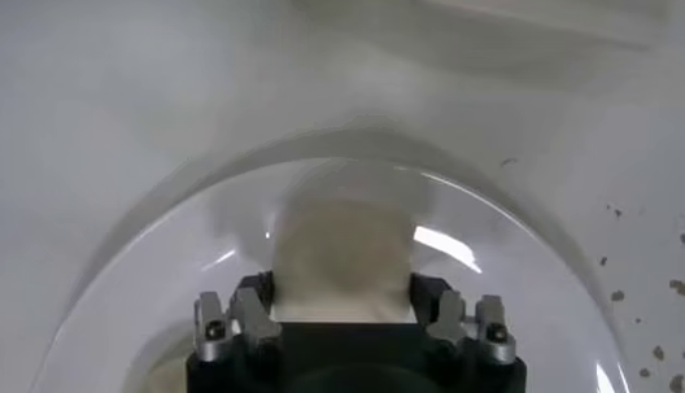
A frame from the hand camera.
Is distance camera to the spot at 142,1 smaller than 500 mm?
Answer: Yep.
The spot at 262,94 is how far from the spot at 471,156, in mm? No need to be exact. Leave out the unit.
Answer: 132
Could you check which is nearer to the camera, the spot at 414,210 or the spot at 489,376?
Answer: spot at 489,376
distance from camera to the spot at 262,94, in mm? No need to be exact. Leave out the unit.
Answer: 251
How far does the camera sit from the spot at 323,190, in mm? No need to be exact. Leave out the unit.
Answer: 229
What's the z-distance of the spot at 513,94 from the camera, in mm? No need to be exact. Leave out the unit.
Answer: 267
